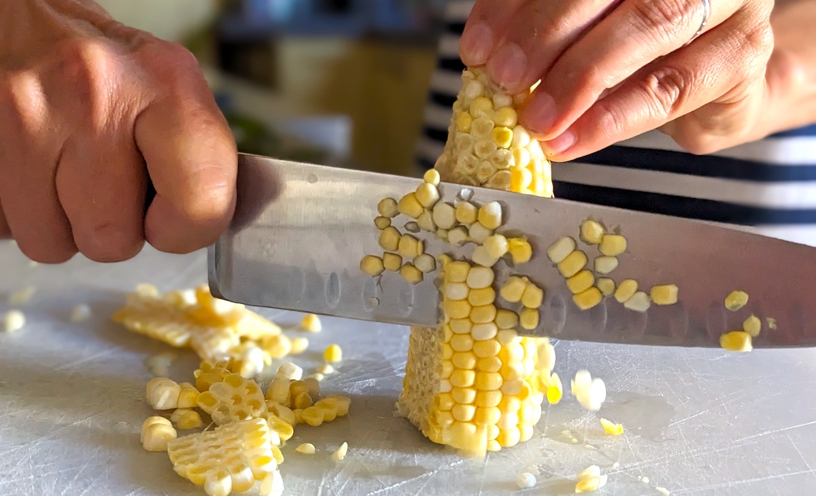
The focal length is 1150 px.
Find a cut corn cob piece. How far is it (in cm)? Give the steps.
Position in the image: (472, 350)
Edges: (469, 451), (485, 76)
Span in the image = √((485 − 469)² + (451 − 76)²) = 375 px
Actual span ≈ 12.0 cm
Distance = focal length × actual span ÷ span in the image = 1150 × 12.0 ÷ 375 = 36.8 cm
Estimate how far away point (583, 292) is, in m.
0.367
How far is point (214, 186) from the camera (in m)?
0.355
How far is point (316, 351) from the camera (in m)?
0.443
